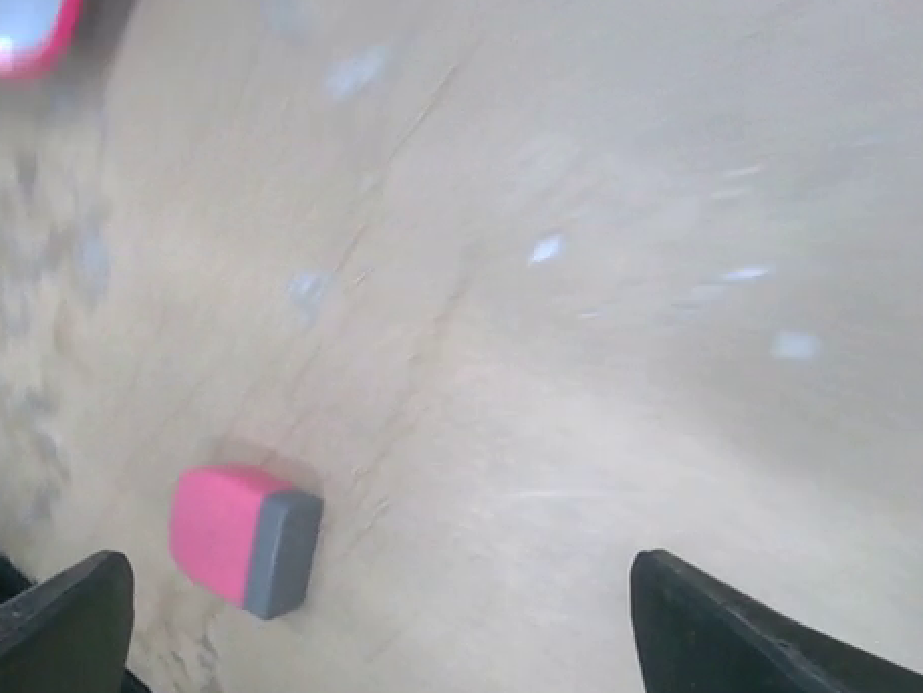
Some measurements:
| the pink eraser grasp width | 54 mm |
